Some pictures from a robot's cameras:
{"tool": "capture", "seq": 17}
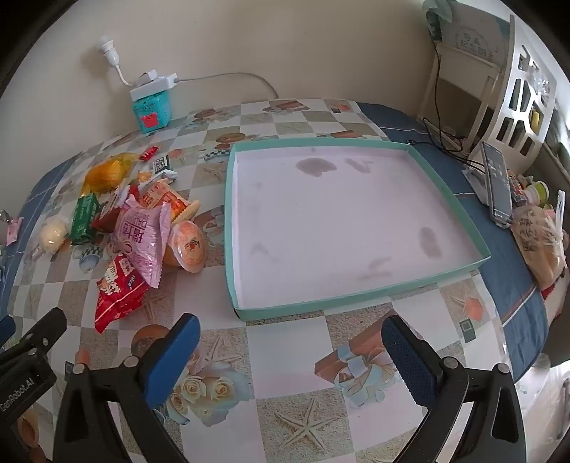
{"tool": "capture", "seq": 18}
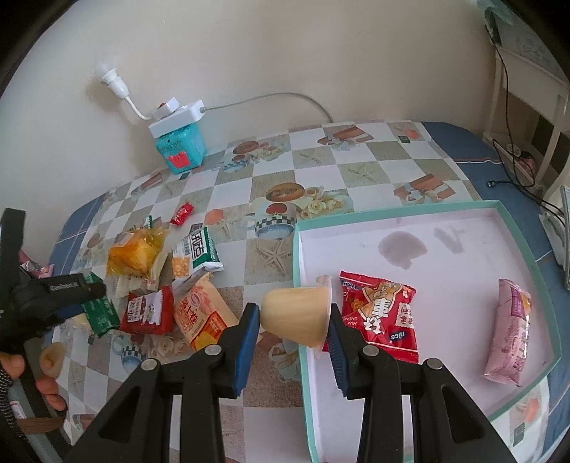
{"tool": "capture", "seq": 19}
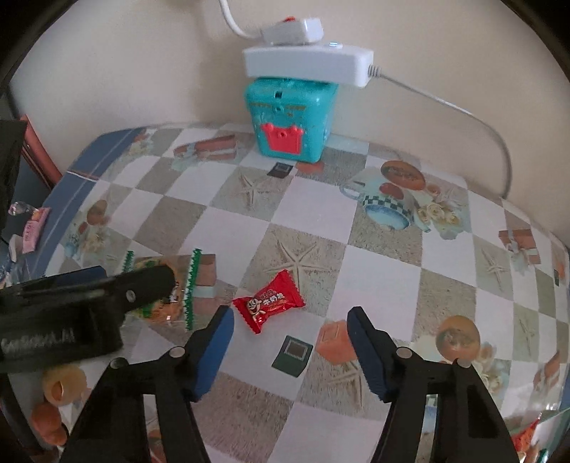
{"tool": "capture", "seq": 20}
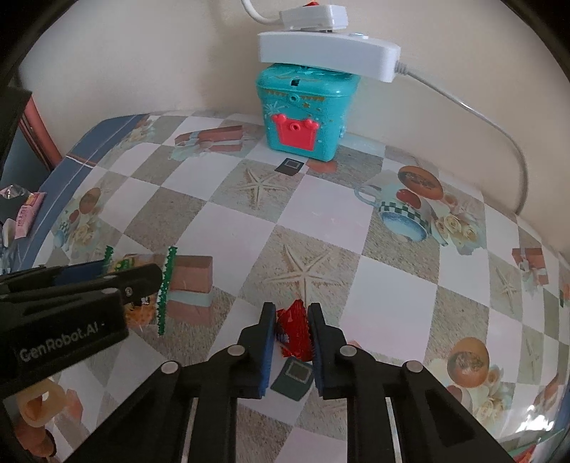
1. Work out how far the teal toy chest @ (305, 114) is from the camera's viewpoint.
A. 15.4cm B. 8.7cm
A. 15.4cm
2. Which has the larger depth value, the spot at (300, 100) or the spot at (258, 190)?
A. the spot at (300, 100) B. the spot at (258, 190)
B. the spot at (258, 190)
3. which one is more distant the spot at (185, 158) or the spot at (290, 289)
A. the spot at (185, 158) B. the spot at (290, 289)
A. the spot at (185, 158)
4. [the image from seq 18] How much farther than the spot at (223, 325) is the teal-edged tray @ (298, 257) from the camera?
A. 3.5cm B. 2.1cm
A. 3.5cm
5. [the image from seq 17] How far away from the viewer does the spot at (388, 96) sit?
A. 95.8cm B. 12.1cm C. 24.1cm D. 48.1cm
D. 48.1cm
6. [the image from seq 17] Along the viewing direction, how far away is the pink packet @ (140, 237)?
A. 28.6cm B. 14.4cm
B. 14.4cm
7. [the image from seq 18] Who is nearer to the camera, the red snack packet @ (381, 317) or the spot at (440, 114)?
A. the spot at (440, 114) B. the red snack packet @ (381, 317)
B. the red snack packet @ (381, 317)
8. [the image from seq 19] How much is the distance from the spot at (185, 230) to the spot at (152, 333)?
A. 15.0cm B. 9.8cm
B. 9.8cm
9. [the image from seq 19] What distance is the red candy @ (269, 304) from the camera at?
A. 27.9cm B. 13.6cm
B. 13.6cm
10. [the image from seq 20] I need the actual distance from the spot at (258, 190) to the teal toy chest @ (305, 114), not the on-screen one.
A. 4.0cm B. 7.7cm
B. 7.7cm
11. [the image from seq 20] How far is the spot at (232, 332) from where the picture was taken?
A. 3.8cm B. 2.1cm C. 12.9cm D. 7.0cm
C. 12.9cm
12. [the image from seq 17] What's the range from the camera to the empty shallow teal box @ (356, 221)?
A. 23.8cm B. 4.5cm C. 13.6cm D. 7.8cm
A. 23.8cm
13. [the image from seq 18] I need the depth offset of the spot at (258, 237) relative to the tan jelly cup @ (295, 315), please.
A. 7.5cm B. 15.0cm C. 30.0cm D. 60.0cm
B. 15.0cm
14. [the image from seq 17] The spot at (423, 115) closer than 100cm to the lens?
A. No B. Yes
B. Yes
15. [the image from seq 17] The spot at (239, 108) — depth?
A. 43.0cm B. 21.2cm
A. 43.0cm
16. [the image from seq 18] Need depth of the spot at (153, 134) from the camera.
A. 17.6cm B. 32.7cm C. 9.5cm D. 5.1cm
B. 32.7cm
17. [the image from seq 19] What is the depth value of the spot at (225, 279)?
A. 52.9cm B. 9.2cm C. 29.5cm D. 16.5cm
D. 16.5cm
